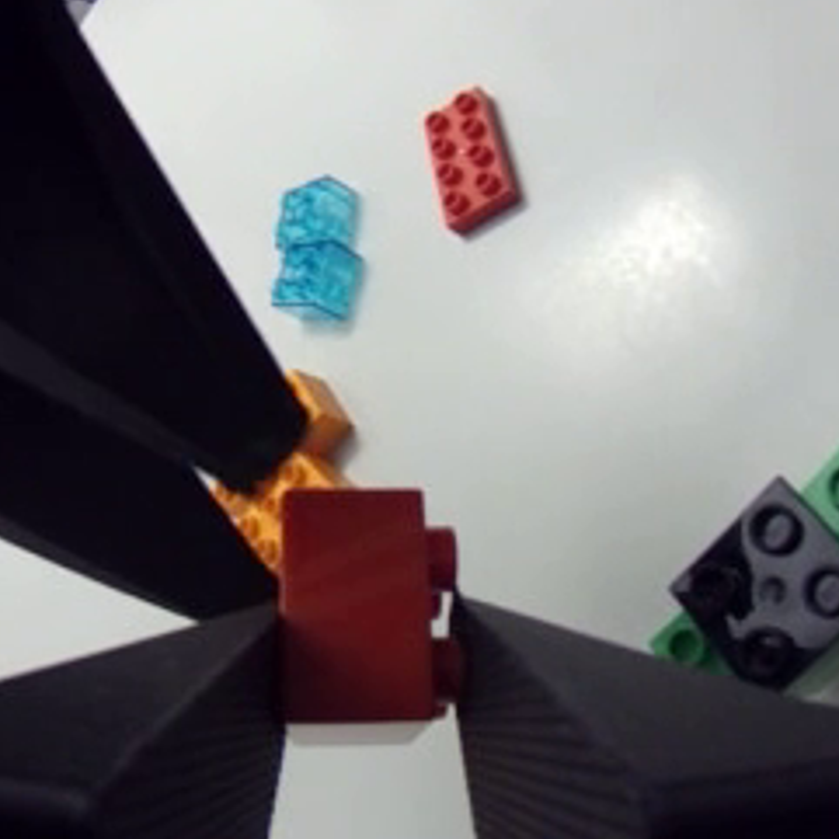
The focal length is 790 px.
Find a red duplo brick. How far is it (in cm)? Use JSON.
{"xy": [370, 569], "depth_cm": 11.4}
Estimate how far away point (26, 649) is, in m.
0.497
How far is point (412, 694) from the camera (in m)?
0.106
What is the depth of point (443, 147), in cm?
31.7
